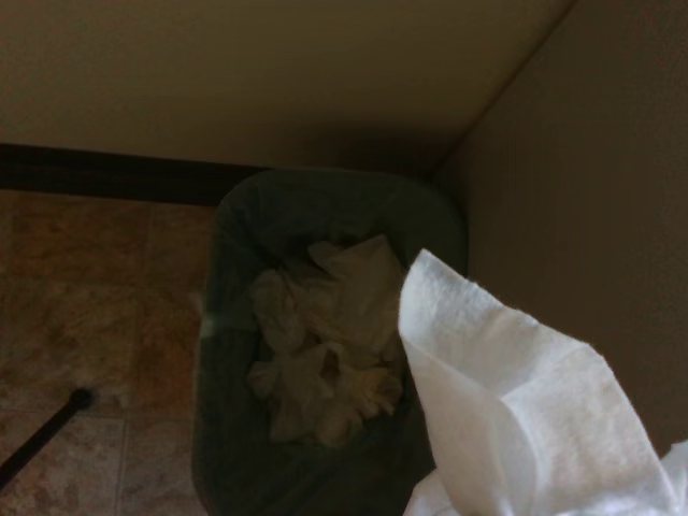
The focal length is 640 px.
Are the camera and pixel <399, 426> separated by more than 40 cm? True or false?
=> True.
